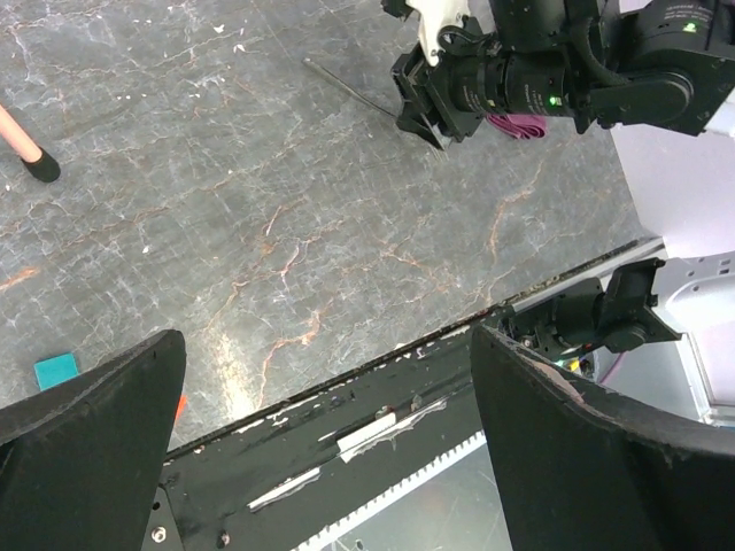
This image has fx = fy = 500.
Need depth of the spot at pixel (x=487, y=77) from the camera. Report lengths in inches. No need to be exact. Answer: 16
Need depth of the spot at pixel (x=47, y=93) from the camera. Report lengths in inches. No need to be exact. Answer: 15
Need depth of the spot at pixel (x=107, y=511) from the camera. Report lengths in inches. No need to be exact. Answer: 4
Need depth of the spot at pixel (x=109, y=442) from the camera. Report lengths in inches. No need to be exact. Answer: 4
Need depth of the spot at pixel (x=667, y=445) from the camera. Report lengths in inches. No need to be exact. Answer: 3
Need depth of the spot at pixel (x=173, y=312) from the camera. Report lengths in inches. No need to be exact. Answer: 16
